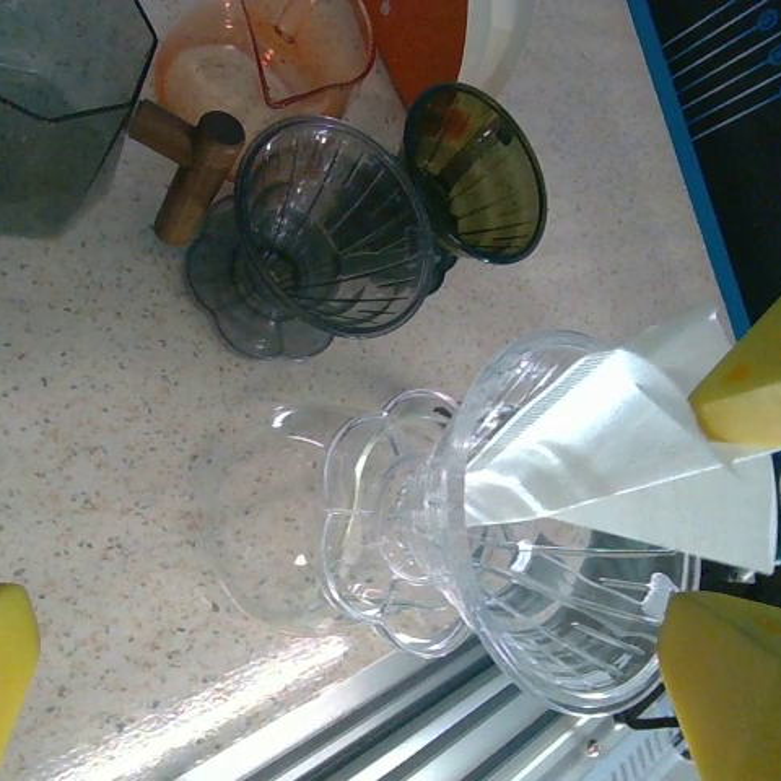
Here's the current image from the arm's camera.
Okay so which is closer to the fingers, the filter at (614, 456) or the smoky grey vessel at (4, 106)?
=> Of the filter at (614, 456) and the smoky grey vessel at (4, 106), the fingers are closer to the filter.
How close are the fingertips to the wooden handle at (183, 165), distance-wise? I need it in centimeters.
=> The distance separating the wooden handle at (183, 165) from the fingertips is 22.2cm.
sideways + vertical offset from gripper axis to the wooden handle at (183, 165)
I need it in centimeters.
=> To center the wooden handle at (183, 165) on the tool axis, the gripper moves 6.9cm to the left and 3.7cm up.
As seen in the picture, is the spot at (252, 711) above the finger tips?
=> No.
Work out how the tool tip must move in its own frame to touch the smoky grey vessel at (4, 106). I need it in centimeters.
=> The fingertips will meet the smoky grey vessel at (4, 106) after a gripper-frame move of 11.1cm to the left, 6.2cm up and 15.2cm forward.
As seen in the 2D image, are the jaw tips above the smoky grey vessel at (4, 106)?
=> No.
